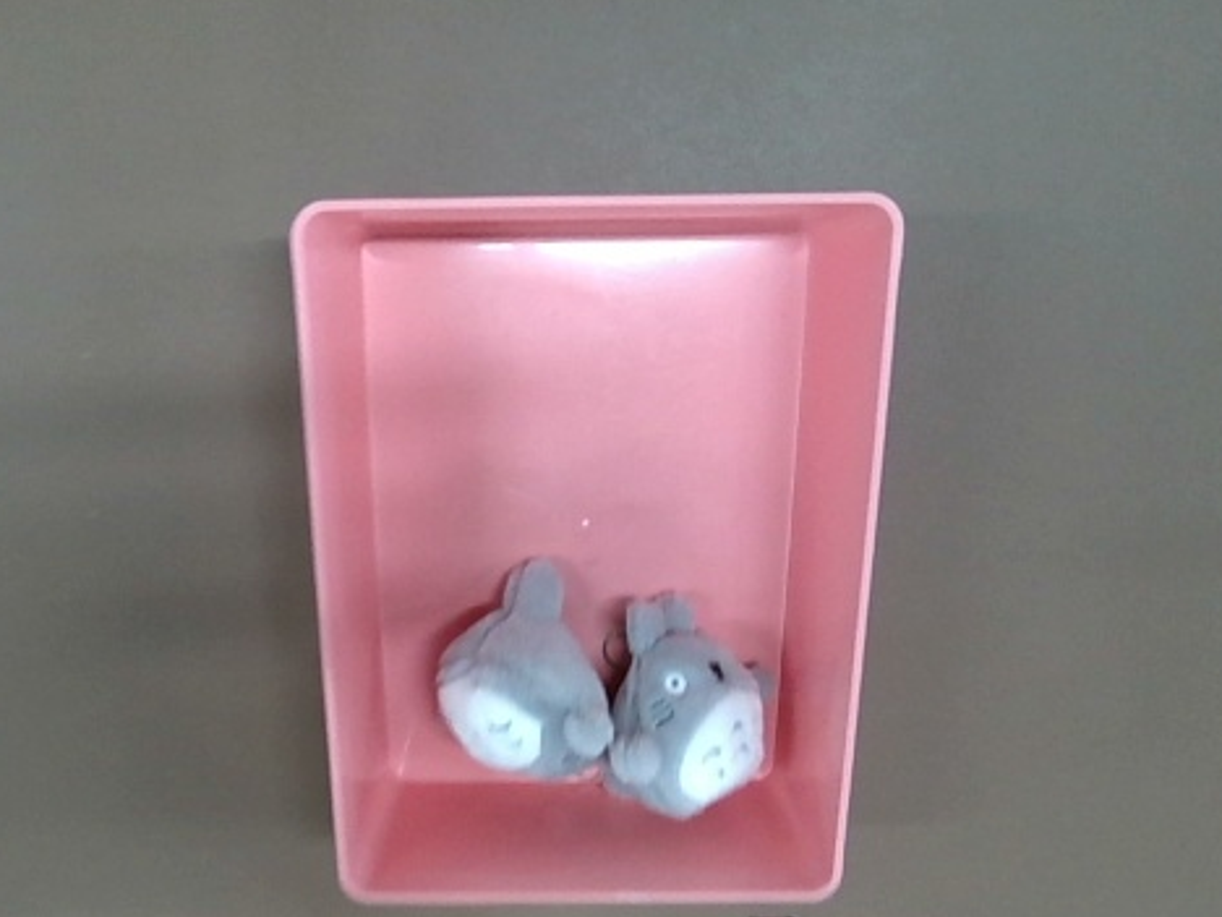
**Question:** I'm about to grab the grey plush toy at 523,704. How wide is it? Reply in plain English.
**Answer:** The breadth of the grey plush toy at 523,704 is about 7.4cm.

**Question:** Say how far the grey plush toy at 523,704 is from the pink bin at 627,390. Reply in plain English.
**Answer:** distance from the grey plush toy at 523,704 to the pink bin at 627,390 is roughly 16.6cm

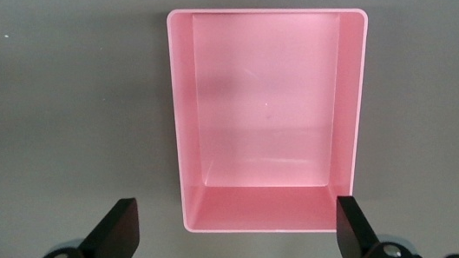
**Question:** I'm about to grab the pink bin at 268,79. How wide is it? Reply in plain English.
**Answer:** The breadth of the pink bin at 268,79 is about 24.3cm.

